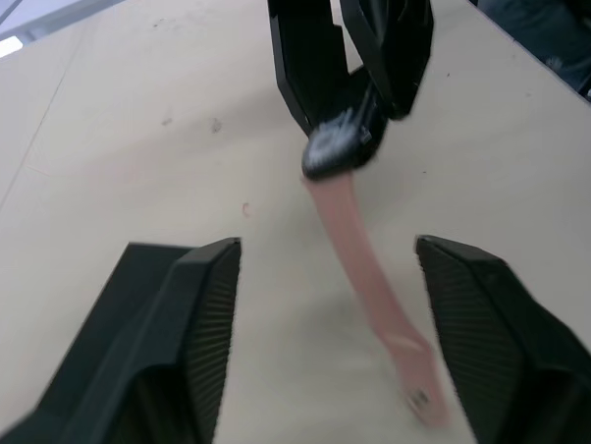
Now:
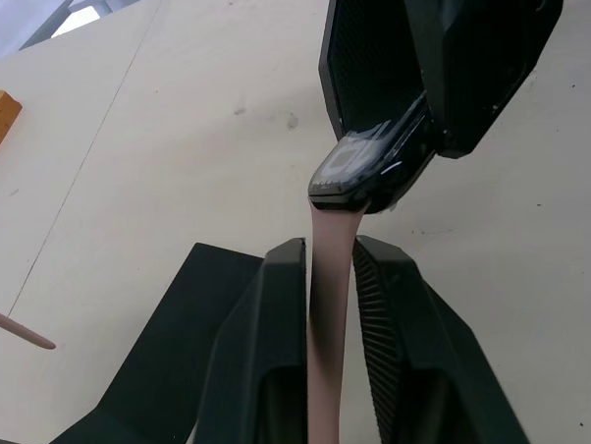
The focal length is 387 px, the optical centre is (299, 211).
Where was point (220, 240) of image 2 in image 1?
[153, 238]
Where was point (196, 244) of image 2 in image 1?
[129, 243]
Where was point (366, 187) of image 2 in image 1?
moved
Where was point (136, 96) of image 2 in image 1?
[65, 117]
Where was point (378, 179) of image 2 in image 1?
moved
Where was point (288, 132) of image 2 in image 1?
[213, 135]
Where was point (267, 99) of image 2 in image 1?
[194, 109]
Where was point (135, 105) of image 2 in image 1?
[64, 126]
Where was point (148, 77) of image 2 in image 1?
[76, 98]
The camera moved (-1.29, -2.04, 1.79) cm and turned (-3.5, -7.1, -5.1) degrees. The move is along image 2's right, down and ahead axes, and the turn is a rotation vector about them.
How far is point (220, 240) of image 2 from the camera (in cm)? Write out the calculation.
In image 1: (153, 238)
Lens distortion: small
Corrected for the turn = (153, 238) rotated by (3.5, 7.1, 5.1) degrees = (205, 203)
Shift in y = 203 - 240 = -37 px
Pixels from centre = 203 - 211 = -8 px
Depth = (focal length · move down - pixels from centre · move ahead) / shift = (387 · (-2.04) - (-8) · 1.79) / (-37) = (-789.48 - (-14.32)) / (-37) = -775.16 / (-37) = 21.0 cm
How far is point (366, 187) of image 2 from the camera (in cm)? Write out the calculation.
In image 1: it moved, so can't triangulate
Estimated depth ≈ 7.1 cm
